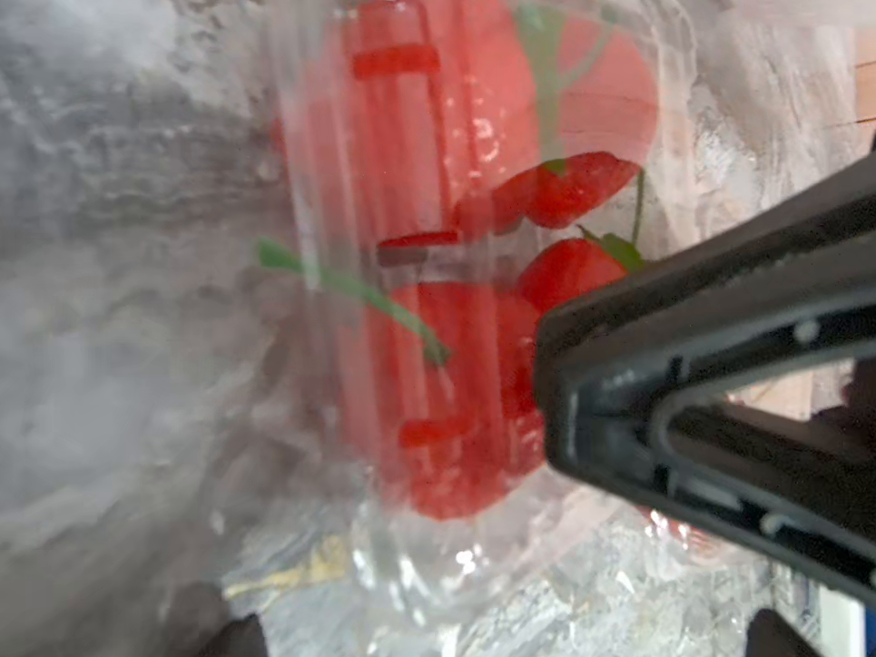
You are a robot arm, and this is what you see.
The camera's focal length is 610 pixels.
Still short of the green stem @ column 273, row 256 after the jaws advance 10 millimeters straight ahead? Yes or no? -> yes
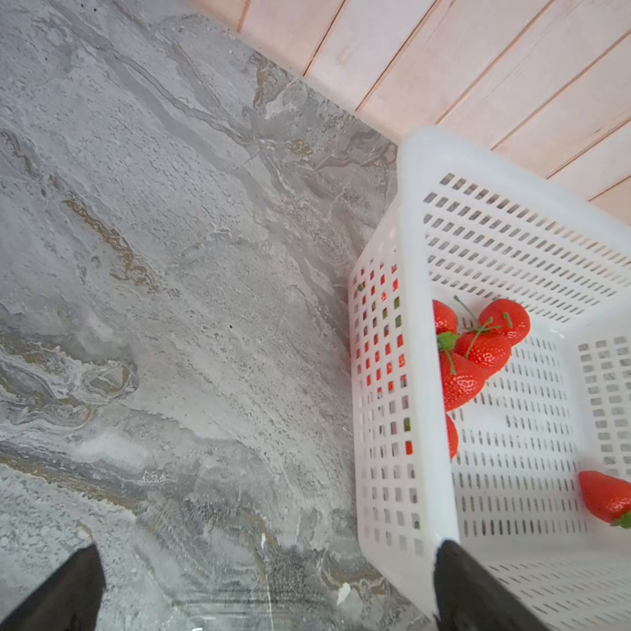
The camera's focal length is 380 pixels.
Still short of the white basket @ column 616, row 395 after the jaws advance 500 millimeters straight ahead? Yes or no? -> no
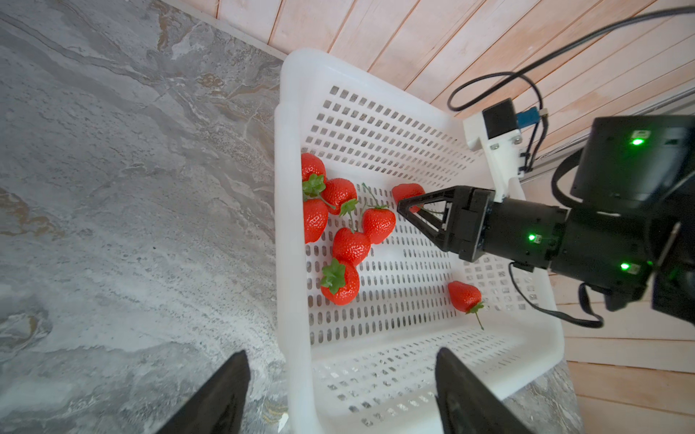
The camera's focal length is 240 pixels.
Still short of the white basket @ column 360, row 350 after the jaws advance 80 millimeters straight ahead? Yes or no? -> yes
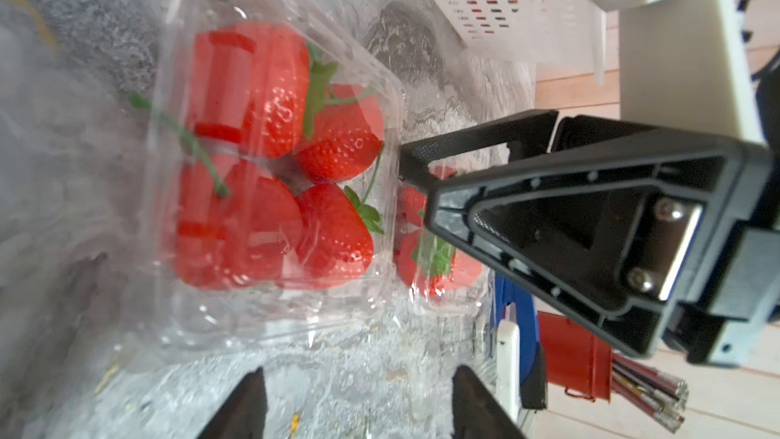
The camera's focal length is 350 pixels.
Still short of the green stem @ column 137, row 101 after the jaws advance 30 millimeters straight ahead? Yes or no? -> yes
